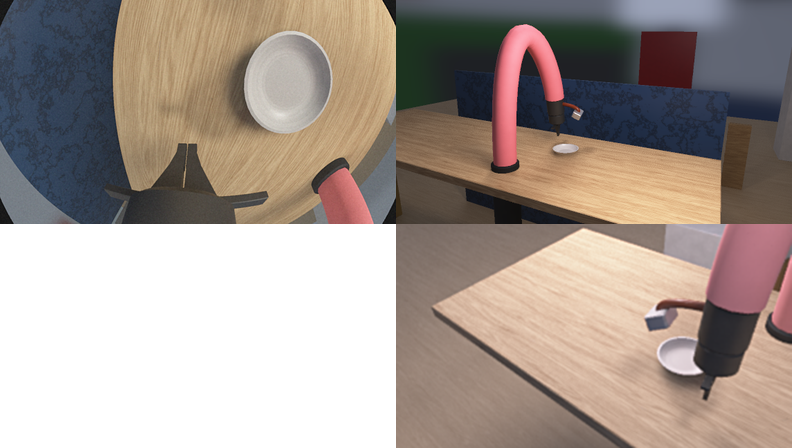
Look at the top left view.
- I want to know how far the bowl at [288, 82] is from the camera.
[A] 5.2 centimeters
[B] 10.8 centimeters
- B
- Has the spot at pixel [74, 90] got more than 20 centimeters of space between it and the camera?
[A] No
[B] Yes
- B
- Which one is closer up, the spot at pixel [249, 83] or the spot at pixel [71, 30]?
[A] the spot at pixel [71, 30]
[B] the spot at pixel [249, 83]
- B
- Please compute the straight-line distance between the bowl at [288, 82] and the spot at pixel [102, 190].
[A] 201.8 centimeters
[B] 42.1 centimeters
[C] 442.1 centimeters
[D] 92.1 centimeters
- D
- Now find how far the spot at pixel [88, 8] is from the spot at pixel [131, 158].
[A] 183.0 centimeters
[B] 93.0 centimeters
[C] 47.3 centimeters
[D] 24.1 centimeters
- C
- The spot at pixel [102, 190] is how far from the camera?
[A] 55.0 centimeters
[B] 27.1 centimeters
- A
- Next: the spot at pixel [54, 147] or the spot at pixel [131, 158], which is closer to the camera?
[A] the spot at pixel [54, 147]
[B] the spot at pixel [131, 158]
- B
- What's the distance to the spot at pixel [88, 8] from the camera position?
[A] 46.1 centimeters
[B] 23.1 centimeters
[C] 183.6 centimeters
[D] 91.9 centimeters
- B
